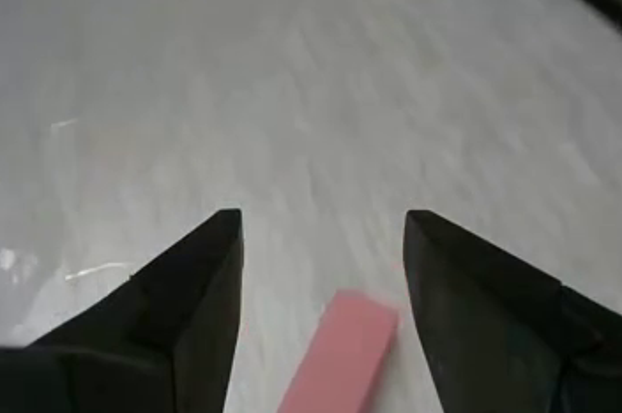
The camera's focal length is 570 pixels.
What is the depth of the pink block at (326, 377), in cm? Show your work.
True size ≈ 2.4 cm
Opposite edges: (300, 366), (369, 397)
Size in the image = √((369 − 300)² + (397 − 366)²) = 76 px
Distance = focal length × true size / size in the image = 570 × 2.4 / 76 = 18.0 cm
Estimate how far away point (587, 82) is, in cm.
29.0
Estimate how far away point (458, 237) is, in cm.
9.0
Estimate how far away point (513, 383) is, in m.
0.065
